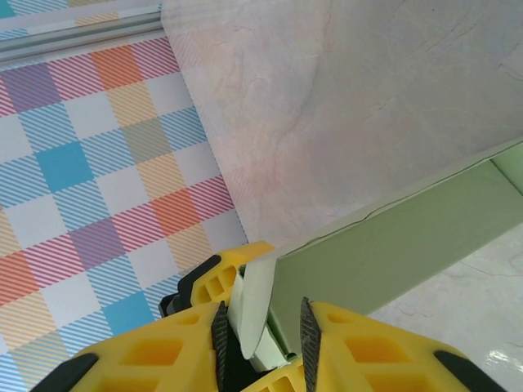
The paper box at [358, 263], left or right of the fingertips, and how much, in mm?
Right: 39 mm
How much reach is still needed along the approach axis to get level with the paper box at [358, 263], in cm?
Roughly 3.7 cm
